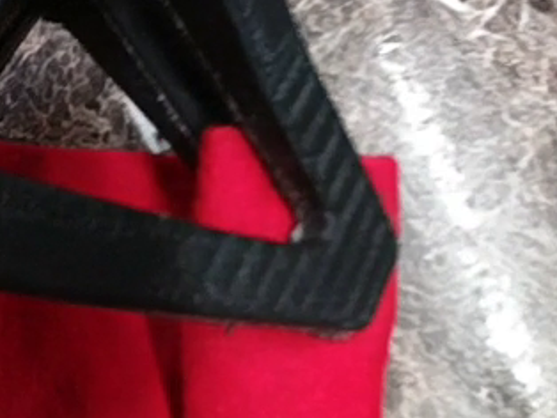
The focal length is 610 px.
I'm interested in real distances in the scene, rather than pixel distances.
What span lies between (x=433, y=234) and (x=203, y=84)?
56mm

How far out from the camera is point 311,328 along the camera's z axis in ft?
0.25

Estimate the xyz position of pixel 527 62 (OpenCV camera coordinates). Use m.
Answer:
(0.054, -0.031, 0.121)

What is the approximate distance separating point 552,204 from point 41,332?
0.10 meters

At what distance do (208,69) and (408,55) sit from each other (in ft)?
0.21

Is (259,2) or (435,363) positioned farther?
(435,363)

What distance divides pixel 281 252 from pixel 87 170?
59mm

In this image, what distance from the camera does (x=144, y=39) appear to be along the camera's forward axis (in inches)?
3.03

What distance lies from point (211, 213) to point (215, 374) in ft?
0.08

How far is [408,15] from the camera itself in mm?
126

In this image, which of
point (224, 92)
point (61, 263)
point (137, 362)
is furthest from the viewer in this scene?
point (137, 362)

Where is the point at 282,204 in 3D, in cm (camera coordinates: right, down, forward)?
(0.1, -0.1, 7.7)

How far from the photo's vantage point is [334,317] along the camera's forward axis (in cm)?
7.5

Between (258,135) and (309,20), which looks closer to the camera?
(258,135)

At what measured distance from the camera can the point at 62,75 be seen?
127mm

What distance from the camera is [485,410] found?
4.08 inches

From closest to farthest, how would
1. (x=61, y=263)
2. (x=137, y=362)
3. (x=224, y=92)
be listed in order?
(x=61, y=263)
(x=224, y=92)
(x=137, y=362)

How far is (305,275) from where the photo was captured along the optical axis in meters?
0.07

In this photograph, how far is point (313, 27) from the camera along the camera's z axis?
0.13 metres

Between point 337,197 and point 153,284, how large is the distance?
0.086 ft

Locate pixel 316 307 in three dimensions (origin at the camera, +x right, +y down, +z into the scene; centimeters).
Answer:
(0.5, 1.2, 7.3)

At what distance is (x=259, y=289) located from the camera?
67mm

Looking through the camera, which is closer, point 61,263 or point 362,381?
point 61,263
